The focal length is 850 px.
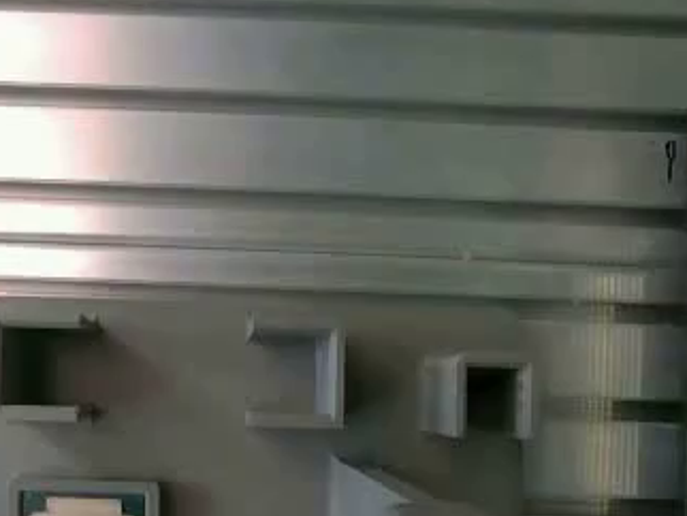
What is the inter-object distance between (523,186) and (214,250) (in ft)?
0.425

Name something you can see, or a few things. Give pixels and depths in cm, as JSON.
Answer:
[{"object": "slatted aluminium counter", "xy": [276, 154], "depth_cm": 35.4}, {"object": "grey moulded fixture plate", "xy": [233, 453], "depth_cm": 32.7}]

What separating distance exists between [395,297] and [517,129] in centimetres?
8.6

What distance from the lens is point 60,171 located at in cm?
33.9

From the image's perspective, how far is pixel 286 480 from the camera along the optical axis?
329 millimetres

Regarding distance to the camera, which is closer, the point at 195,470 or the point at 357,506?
the point at 357,506

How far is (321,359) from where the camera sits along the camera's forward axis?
0.324 meters

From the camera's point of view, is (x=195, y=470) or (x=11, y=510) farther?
(x=195, y=470)

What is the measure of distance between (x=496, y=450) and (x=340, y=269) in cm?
9.5

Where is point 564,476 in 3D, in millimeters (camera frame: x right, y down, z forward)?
(89, 89, 353)

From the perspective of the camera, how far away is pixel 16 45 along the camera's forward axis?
344 millimetres

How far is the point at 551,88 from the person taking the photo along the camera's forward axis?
0.375 metres

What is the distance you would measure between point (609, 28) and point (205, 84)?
171 mm

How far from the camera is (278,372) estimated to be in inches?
13.18

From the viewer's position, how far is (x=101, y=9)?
352 millimetres

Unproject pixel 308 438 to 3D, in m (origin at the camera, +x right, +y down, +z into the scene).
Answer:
(-0.014, 0.071, 0.333)

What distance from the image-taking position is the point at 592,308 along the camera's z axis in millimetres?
365

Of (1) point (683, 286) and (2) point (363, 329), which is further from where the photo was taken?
(1) point (683, 286)
